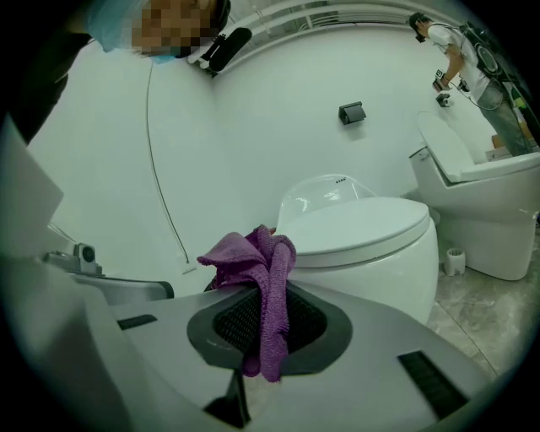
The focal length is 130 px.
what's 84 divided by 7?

12

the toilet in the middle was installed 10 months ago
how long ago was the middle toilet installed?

10 months ago

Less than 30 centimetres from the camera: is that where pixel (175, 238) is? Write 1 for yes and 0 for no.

0

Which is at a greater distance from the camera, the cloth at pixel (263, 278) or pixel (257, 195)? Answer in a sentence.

I'd go with pixel (257, 195).

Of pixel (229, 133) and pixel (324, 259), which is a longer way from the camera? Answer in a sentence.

Pixel (229, 133) lies farther out.

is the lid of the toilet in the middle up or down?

it's down

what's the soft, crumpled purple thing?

it's a purple cloth.

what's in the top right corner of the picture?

a person wearing a cap

